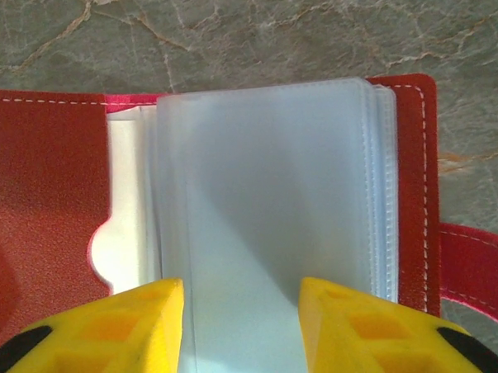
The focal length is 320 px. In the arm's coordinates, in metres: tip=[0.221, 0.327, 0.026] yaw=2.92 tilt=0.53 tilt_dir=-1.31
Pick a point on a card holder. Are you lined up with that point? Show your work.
Card holder: pixel (274, 191)
Spot straight below the gripper: (245, 289)
Gap right in the image ≈ 0.009 m
Gap up in the image ≈ 0.030 m
Image right, in the arm's axes = (cos(yaw), sin(yaw)) = (cos(2.92), sin(2.92)) = (-0.976, 0.220)
Image up, in the arm's axes = (-sin(yaw), cos(yaw)) = (-0.220, -0.976)
Move = gap right × image right + gap up × image up = 0.009 × (-0.976, 0.220) + 0.030 × (-0.220, -0.976) = (-0.015, -0.027) m
Goal = tip + move = (0.221, 0.327) + (-0.015, -0.027) = (0.206, 0.300) m
Length of the move = √((-0.015)² + (-0.027)²) = 0.031 m
Lined up (within 0.02 m)? 0.031 ≥ 0.02, so no
